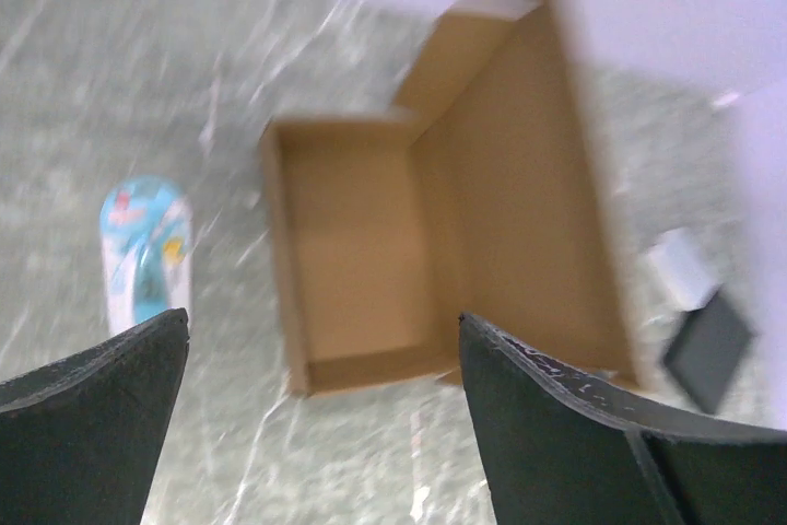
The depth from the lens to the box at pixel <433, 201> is 50.8 centimeters.
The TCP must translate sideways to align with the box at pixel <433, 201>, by 10.3 centimeters to the right.
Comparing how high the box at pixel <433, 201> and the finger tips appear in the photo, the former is higher.
